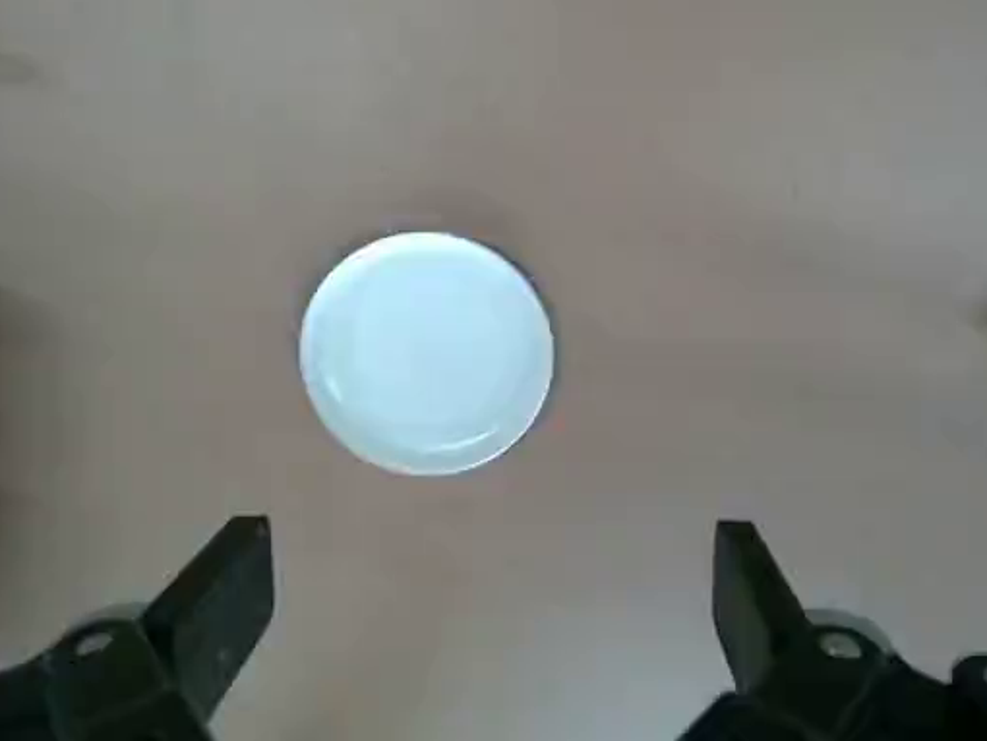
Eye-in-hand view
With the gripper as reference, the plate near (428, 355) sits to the left.
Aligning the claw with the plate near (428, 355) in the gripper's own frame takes 8.0 cm to the left and 5.2 cm down.
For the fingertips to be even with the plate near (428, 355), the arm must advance 40.4 cm.
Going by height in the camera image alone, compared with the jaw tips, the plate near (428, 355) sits higher.
